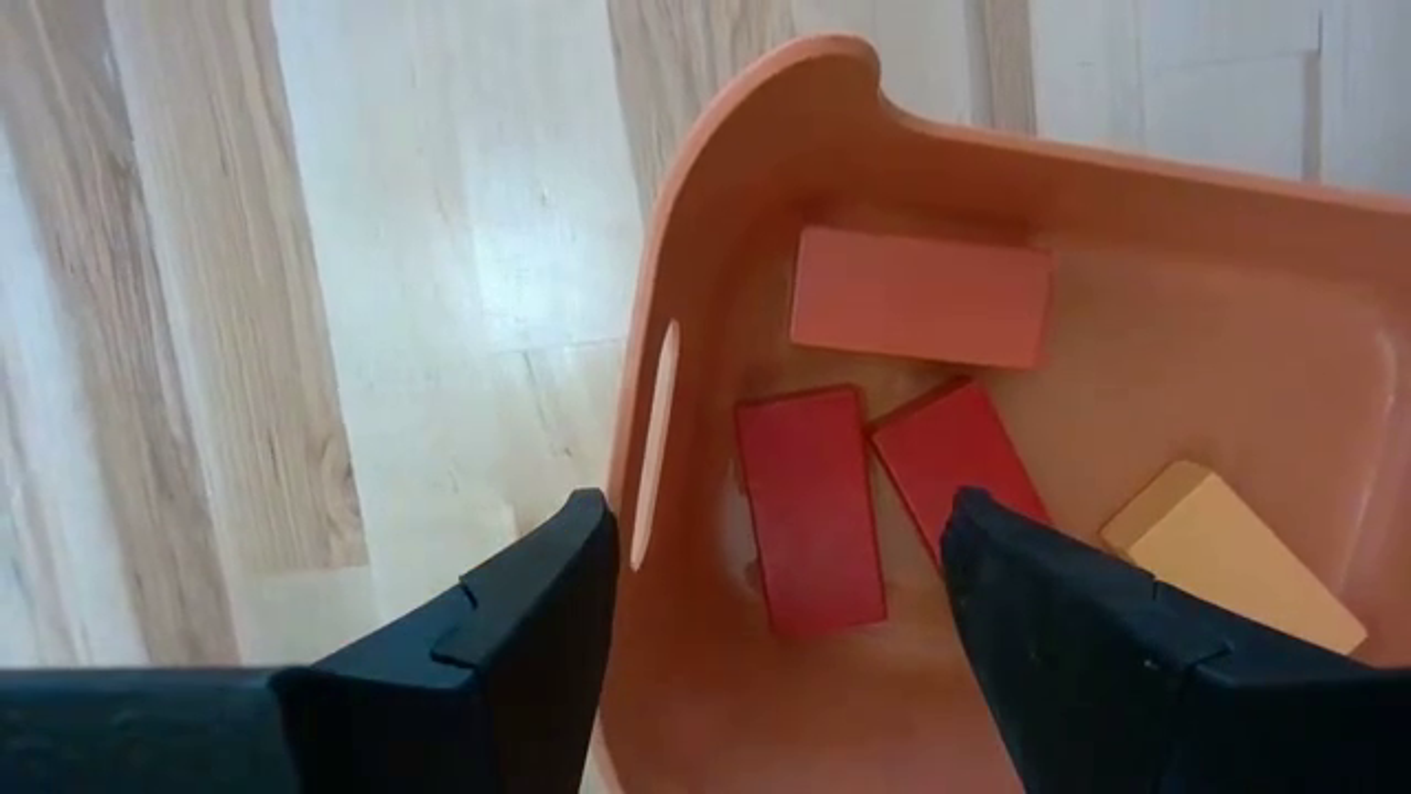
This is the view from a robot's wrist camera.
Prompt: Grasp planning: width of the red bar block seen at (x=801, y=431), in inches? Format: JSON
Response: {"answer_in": 1.2}

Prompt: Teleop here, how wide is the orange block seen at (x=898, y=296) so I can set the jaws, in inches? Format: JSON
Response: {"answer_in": 1.1}

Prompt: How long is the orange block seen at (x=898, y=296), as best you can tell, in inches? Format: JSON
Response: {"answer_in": 2.5}

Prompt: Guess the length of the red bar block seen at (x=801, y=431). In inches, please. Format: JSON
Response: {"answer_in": 2.5}

